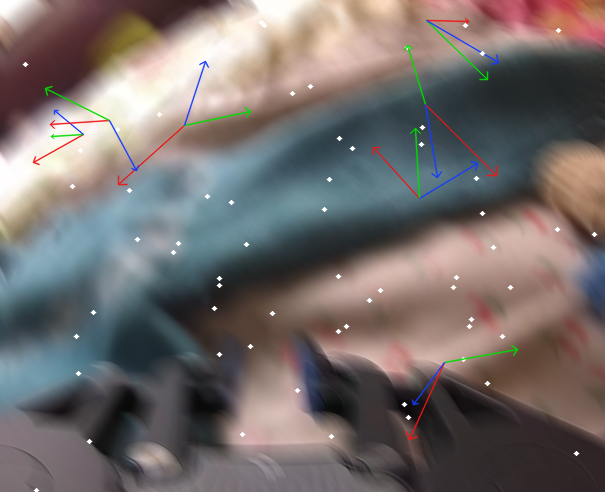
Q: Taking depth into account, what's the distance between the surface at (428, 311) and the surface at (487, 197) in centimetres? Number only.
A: 7.9
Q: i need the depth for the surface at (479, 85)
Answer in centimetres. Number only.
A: 22.8
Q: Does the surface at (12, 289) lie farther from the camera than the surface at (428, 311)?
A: Yes.
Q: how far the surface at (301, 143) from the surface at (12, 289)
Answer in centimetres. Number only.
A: 31.2
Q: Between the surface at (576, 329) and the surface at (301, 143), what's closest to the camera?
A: surface at (576, 329)
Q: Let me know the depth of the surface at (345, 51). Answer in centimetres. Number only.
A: 37.7
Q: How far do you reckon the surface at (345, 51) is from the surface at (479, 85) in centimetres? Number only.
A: 19.4
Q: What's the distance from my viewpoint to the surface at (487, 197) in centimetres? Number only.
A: 19.9
